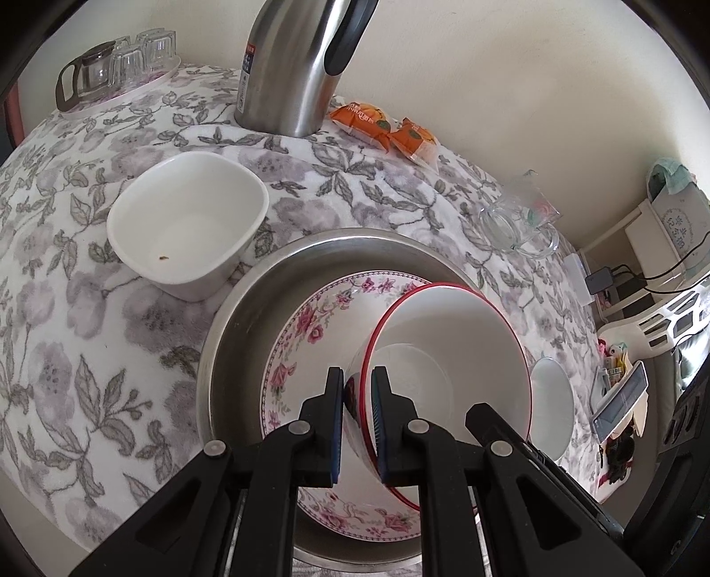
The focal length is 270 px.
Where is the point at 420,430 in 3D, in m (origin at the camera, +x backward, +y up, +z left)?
(-0.075, -0.038, -0.020)

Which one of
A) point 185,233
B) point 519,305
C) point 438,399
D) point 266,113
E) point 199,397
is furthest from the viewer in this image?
point 519,305

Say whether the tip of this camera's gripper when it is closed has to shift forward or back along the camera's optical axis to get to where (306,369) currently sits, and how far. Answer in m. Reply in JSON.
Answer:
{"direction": "forward", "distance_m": 0.032}

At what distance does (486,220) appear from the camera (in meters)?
0.352

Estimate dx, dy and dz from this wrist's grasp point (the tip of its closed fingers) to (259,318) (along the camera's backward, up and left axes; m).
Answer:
(-0.016, 0.027, 0.052)

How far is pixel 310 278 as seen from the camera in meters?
0.165

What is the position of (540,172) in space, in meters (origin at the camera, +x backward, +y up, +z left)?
(-0.445, 0.295, -0.413)

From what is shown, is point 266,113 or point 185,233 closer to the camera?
point 185,233

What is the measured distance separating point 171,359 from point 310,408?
13.5 centimetres

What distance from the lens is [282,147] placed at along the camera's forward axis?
271 mm

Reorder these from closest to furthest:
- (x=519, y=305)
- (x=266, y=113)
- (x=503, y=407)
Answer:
(x=503, y=407)
(x=266, y=113)
(x=519, y=305)

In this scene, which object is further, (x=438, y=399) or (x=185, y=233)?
(x=185, y=233)

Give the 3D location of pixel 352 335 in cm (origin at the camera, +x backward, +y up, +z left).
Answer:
(-18.5, -2.0, 0.1)

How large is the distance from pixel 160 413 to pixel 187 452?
33mm

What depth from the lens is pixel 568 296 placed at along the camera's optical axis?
41.0 cm

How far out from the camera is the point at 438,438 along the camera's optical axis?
7.1 centimetres

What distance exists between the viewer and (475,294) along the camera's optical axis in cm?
13.8

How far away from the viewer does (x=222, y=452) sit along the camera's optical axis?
64 mm

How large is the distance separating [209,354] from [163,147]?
26.8 centimetres

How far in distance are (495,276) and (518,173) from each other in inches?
13.40

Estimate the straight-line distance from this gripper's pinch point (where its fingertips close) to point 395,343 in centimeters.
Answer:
4.7

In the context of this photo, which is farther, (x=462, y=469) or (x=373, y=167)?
(x=373, y=167)

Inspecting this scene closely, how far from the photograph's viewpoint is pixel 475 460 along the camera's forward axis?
6.6 cm

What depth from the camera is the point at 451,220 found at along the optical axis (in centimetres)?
32.4

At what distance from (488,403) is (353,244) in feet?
0.452

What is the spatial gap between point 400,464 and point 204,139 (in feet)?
1.134

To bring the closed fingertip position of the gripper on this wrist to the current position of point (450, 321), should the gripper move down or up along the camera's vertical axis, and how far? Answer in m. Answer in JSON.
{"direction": "up", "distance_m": 0.026}
